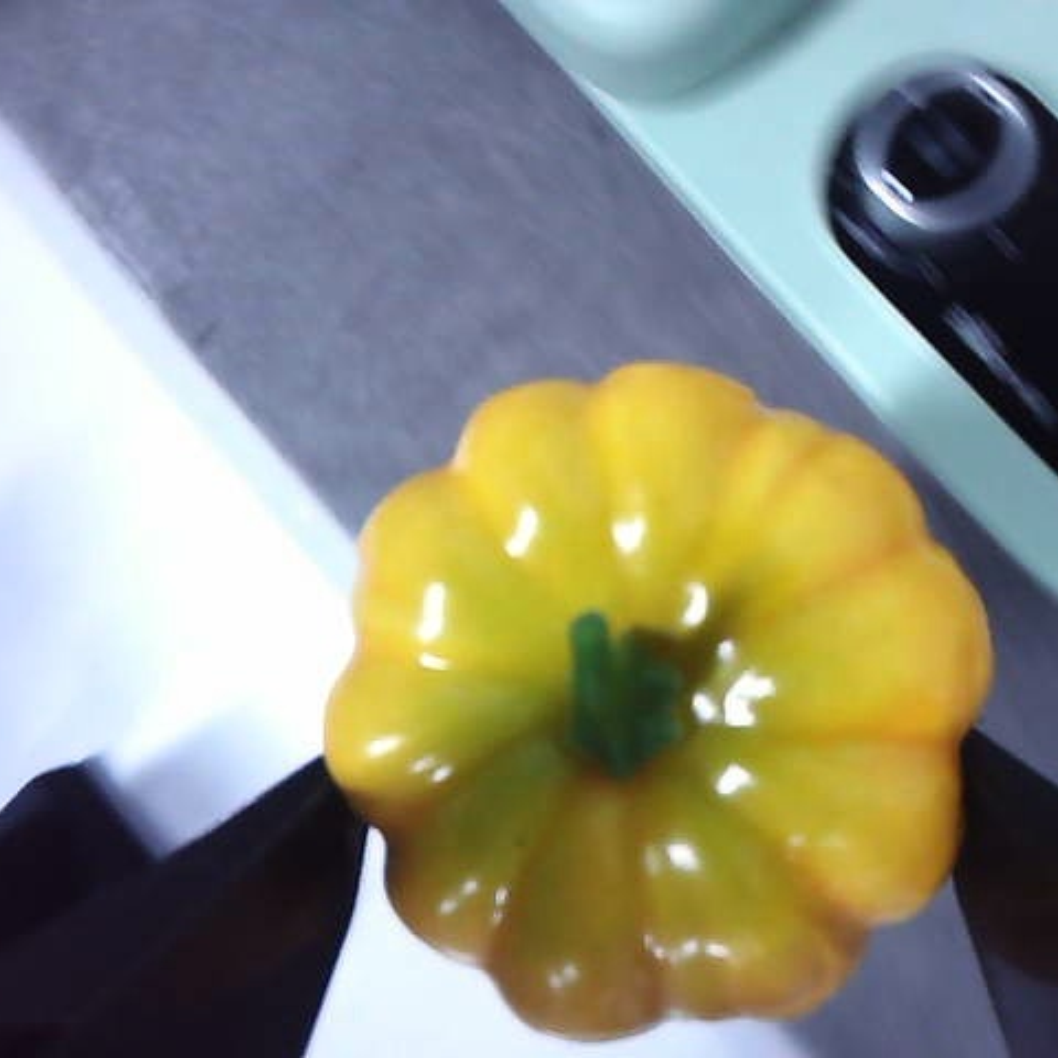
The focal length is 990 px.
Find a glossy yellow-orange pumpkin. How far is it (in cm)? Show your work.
Pixel: (657, 699)
Opposite edges: (358, 648), (958, 765)
Apparent size = √((958 - 358)² + (765 - 648)²) = 611 px
Actual size ≈ 6.6 cm
Distance = focal length · actual size / apparent size = 990 · 6.6 / 611 = 10.7 cm
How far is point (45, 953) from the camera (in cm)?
7.6
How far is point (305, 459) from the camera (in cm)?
32.1
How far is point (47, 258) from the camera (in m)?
0.34
